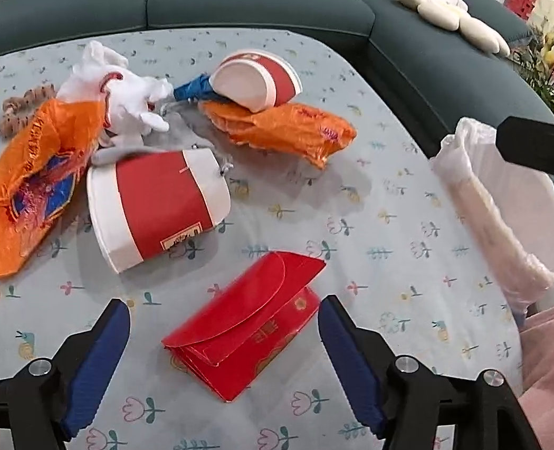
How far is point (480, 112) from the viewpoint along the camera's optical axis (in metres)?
0.630

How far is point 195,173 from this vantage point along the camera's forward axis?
19.8 cm

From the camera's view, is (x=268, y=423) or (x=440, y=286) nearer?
(x=268, y=423)

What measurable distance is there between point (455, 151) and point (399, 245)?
149 mm

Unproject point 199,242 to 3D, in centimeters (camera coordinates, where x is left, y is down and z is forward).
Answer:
(5.3, 1.2, 22.0)

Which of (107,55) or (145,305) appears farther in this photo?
(107,55)

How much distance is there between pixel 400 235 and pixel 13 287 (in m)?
0.302

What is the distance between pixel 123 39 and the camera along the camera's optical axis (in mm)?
358

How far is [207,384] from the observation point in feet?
0.556

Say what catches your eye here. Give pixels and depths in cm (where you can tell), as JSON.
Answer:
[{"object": "red envelope", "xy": [247, 325], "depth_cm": 16.5}, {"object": "orange wrapper", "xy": [25, 188], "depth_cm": 19.0}, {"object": "white-lined trash bin", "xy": [505, 209]}, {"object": "red-and-white paper cup", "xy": [157, 207], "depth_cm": 18.6}]

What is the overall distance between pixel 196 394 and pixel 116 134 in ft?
0.670

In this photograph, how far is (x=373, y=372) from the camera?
0.078 m

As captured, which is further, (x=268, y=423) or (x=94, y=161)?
(x=94, y=161)

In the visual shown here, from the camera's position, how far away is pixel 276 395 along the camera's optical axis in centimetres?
17.6

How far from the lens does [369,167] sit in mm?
307

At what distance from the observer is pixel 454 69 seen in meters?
0.695

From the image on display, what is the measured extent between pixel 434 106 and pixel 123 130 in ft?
2.487

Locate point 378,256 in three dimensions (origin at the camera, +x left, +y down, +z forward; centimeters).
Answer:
(-8.1, 2.5, 25.0)
